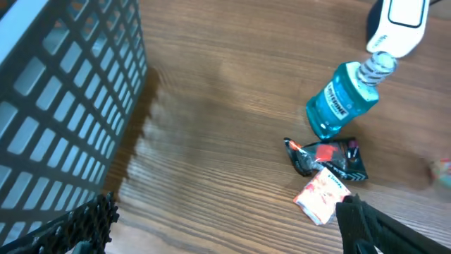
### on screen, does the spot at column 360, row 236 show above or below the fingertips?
below

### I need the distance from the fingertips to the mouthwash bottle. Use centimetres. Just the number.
28.8

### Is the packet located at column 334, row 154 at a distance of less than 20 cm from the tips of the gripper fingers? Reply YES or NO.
NO

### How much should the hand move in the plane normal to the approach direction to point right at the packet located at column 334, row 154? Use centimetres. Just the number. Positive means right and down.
18.0, 13.4

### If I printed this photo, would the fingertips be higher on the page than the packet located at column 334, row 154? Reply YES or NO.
NO

